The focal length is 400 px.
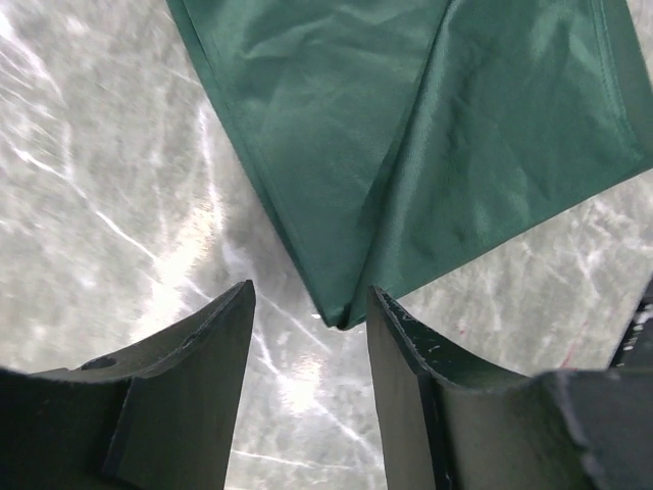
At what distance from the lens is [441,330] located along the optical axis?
0.251m

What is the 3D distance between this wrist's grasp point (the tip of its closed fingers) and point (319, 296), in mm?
76

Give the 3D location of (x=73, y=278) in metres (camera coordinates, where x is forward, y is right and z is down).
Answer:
(0.212, -0.135, 0.016)

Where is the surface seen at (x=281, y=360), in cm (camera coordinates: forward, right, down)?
(23.5, -2.6, 6.7)

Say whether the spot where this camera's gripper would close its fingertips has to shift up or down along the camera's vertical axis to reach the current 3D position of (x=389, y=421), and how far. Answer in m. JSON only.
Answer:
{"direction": "down", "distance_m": 0.025}

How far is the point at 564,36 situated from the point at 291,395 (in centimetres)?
27.2

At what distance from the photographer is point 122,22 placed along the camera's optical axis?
0.205 meters

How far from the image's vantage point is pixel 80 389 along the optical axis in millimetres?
47

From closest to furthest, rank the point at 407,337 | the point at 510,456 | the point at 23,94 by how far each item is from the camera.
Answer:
the point at 510,456 < the point at 407,337 < the point at 23,94

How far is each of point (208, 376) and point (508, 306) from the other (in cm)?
21.8

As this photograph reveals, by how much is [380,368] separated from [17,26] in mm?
237

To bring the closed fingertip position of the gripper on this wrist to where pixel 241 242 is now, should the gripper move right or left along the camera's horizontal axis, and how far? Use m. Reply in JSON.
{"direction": "left", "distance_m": 0.041}

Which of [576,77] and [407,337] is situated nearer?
[407,337]

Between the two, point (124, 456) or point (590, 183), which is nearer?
point (124, 456)

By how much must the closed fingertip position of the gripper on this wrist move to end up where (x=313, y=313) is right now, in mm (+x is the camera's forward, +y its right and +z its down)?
(87, -1, 21)

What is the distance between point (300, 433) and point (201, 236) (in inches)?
5.20

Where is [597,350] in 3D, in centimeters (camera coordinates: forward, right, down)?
(27.2, 18.8, 7.1)

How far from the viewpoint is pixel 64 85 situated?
20.3 centimetres

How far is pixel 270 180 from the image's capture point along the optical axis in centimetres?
22.1

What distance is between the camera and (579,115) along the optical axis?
0.800 feet

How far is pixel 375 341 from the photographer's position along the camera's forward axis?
0.420 ft

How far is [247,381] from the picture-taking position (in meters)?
0.233

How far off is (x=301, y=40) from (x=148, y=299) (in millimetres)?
166

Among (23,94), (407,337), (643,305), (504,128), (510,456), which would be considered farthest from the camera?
(643,305)

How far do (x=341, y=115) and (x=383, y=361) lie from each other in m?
0.158

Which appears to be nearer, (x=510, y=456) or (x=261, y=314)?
(x=510, y=456)

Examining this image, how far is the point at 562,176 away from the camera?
0.786 ft
